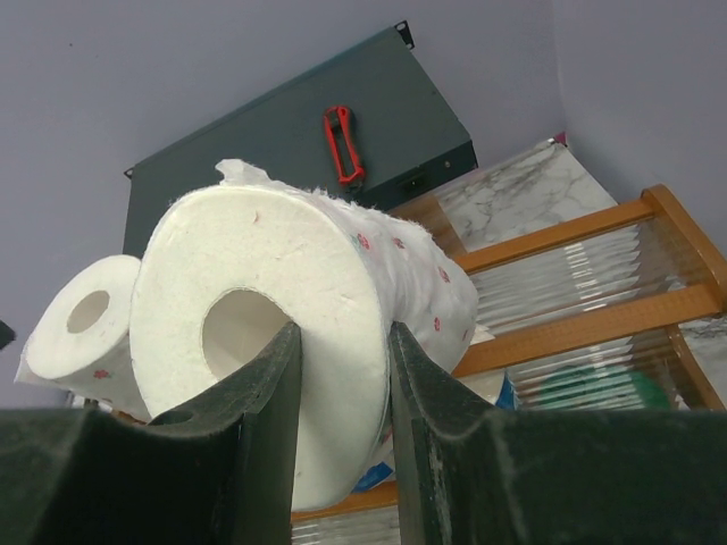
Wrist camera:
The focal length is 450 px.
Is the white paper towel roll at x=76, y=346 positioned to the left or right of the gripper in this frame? left
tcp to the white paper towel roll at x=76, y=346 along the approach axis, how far 3.3 in
